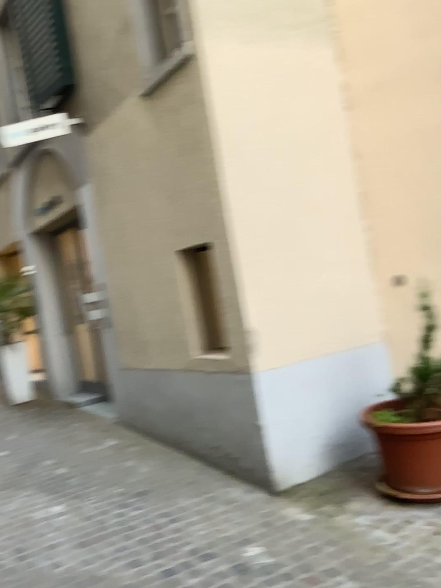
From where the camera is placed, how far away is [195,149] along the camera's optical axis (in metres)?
4.15

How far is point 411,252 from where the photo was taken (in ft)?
14.0

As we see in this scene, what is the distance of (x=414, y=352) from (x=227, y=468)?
142 centimetres

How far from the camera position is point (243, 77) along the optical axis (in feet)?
13.6

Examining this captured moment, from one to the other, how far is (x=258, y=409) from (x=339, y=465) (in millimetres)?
721

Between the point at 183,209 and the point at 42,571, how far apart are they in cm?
230

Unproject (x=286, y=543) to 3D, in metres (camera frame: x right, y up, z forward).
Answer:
(0.32, -1.21, 3.29)

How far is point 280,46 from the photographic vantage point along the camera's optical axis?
4.32 metres

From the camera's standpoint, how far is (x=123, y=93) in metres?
4.90

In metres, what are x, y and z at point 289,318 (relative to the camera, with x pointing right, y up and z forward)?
(0.42, -0.15, 4.17)

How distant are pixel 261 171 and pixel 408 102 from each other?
975mm

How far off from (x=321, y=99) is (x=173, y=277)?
1.54 meters

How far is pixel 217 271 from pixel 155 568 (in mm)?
1784

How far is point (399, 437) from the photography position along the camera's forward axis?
3.44 meters

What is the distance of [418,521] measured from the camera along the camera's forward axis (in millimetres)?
3354

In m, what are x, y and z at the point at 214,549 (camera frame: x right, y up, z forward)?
(-0.03, -1.25, 3.31)

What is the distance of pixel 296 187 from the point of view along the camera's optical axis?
4292 millimetres

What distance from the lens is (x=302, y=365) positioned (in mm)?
4180
